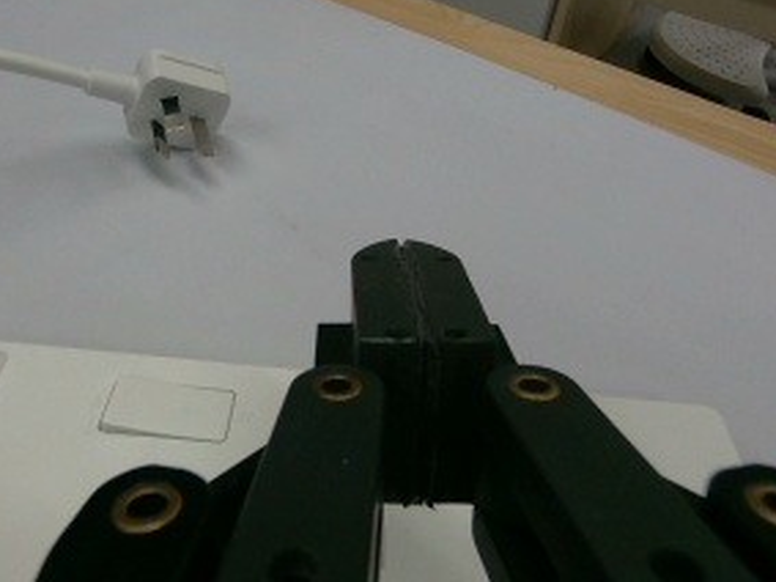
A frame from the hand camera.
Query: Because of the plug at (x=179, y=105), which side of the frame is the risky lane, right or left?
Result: Left.
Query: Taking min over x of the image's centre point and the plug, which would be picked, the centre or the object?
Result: The object.
